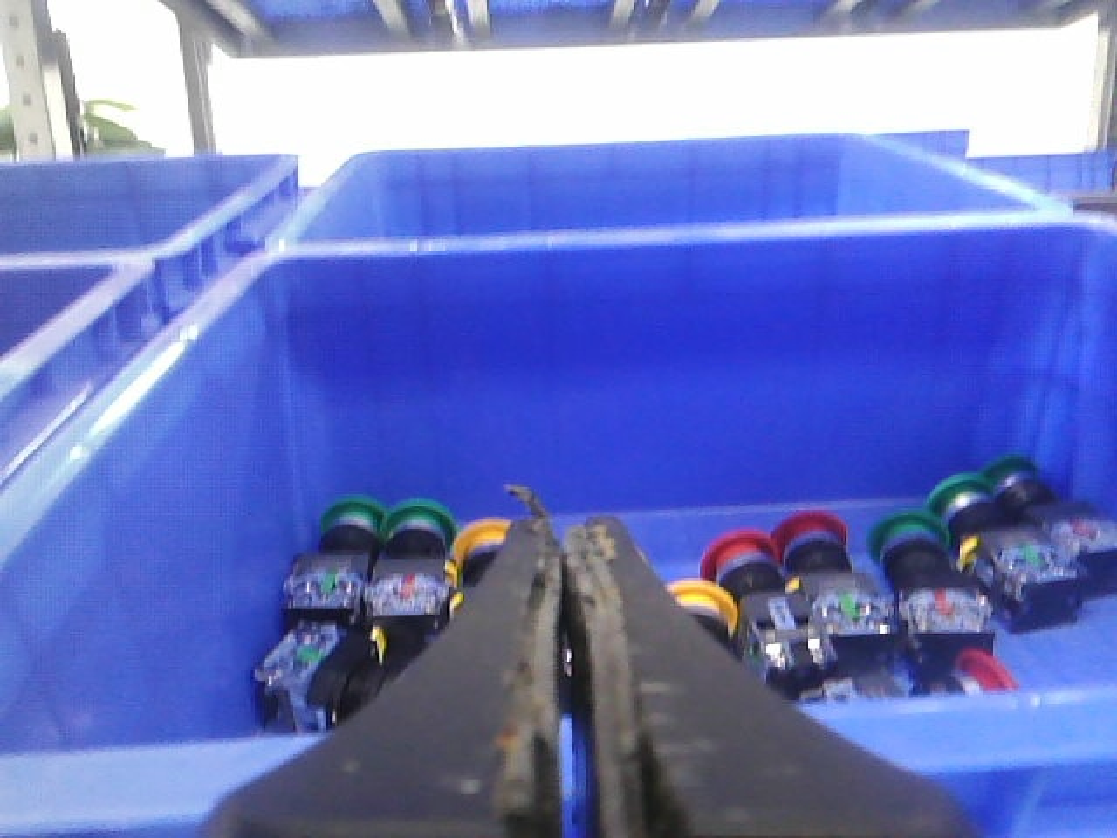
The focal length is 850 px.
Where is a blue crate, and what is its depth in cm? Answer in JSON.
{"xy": [746, 178], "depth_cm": 74.2}
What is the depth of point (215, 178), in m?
0.688
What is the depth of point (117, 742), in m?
0.241
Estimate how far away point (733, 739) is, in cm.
6.7
